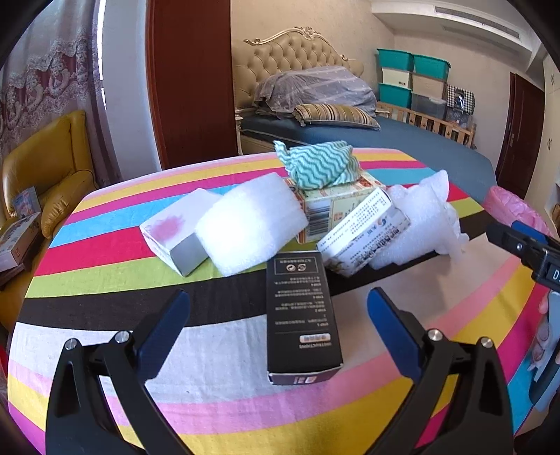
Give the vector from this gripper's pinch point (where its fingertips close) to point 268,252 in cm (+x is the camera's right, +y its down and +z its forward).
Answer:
(-0.8, -2.0, 1.8)

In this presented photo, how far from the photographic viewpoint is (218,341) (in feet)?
0.458

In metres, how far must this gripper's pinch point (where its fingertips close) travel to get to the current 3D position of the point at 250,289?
0.055

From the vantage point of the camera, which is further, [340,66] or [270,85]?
[340,66]

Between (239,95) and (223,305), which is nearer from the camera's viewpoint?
(223,305)

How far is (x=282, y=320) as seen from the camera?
0.113m

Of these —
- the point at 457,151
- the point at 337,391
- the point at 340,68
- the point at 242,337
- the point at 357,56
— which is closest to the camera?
the point at 337,391

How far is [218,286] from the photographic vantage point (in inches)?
7.06

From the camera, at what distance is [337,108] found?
4.063 ft

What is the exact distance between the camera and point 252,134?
166.6cm

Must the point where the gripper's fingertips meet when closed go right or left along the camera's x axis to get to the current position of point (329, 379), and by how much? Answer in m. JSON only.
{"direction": "right", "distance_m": 0.033}

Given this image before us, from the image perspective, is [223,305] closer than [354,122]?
Yes

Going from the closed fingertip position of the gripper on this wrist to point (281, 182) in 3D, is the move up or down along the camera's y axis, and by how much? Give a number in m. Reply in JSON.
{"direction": "up", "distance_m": 0.071}

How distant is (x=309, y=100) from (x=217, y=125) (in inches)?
46.83

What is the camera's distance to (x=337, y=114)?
1222 mm

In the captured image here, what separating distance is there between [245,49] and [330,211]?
78.58 inches

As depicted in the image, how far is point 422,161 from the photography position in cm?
84.1

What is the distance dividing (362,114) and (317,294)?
149.7cm

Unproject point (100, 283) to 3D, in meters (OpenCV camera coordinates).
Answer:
(-0.198, 0.058, 0.172)

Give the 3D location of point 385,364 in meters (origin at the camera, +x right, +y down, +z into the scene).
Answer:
(0.076, 0.095, 0.119)

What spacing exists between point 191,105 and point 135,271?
1.874 ft

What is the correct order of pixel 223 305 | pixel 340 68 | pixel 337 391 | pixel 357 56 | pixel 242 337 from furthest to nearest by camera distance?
pixel 357 56 → pixel 340 68 → pixel 223 305 → pixel 242 337 → pixel 337 391

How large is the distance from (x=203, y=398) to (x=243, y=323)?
67mm

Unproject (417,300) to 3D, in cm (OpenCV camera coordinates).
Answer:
(12.3, 6.2, 15.8)

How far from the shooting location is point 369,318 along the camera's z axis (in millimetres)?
151

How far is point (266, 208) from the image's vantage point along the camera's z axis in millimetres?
144

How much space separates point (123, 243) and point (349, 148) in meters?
0.289
